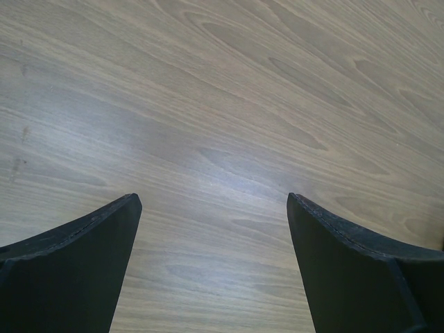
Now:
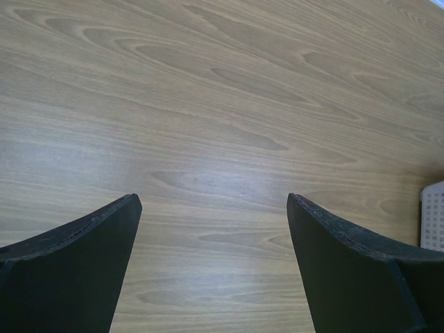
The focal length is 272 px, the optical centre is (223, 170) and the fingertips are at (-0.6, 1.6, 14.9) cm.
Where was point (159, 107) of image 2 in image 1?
[215, 86]
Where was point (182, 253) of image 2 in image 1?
[214, 233]
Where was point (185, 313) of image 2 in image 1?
[207, 292]
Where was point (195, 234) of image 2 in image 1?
[229, 216]
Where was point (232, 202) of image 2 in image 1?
[269, 191]
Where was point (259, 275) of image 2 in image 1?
[282, 269]
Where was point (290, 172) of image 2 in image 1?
[326, 173]
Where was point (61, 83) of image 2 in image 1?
[128, 44]
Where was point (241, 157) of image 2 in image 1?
[283, 149]
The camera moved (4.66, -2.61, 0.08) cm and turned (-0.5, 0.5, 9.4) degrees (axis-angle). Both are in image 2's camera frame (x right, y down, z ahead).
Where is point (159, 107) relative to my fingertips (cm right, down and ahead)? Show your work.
In image 1: (215, 86)
Lens distortion: small
With the camera's turn undone = (215, 86) rotated by (0.5, -0.5, -9.4) degrees = (199, 86)
Disparity in x = 199 - 159 = 40 px
Pixels from centre = 199 - 223 = -24 px
Depth = (focal length * move right - pixels from centre * move ahead) / disparity = (272 * 4.66 - (-24) * 0.08) / 40 = (1267.52 - (-1.92)) / 40 = 1269.44 / 40 = 31.7 cm
Right of the camera = (x - centre x) * depth / focal length = (159 - 223) * 31.7 / 272 = -7.5 cm
Down from the camera = (y - centre y) * depth / focal length = (107 - 170) * 31.7 / 272 = -7.3 cm
From the fingertips = (right, down, depth) - fingertips = (-7.5, -7.3, 31.7) - (-0.6, 1.6, 14.9) = (-6.9, -8.9, 16.8) cm
Between the fingers? no
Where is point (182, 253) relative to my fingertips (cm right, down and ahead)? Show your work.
In image 1: (214, 233)
Lens distortion: small
With the camera's turn undone = (214, 233) rotated by (0.5, -0.5, -9.4) degrees = (222, 231)
Disparity in x = 222 - 182 = 40 px
Pixels from centre = 222 - 223 = -1 px
Depth = (focal length * move right - pixels from centre * move ahead) / disparity = (272 * 4.66 - (-1) * 0.08) / 40 = (1267.52 - (-0.08)) / 40 = 1267.6 / 40 = 31.7 cm
Right of the camera = (x - centre x) * depth / focal length = (182 - 223) * 31.7 / 272 = -4.8 cm
Down from the camera = (y - centre y) * depth / focal length = (253 - 170) * 31.7 / 272 = 9.7 cm
From the fingertips = (right, down, depth) - fingertips = (-4.8, 9.7, 31.7) - (-0.6, 1.6, 14.9) = (-4.2, 8.1, 16.8) cm
Between the fingers? no
